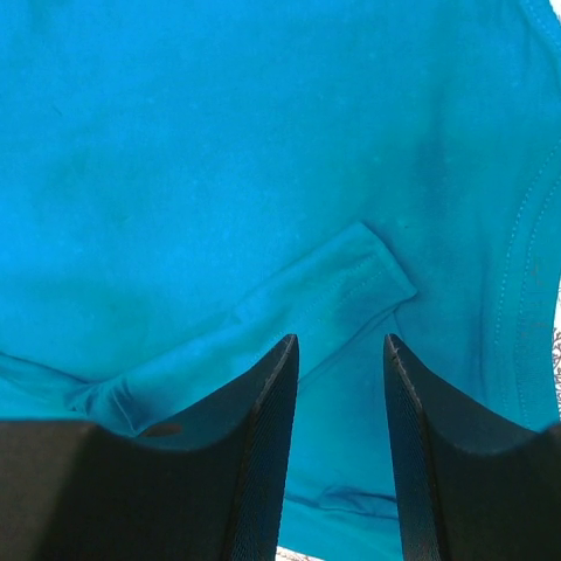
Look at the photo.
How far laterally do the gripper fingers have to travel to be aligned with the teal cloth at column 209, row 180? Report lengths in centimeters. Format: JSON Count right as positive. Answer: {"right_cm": -5.9}
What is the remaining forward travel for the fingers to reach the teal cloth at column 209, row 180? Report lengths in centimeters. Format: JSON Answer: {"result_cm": 8.7}
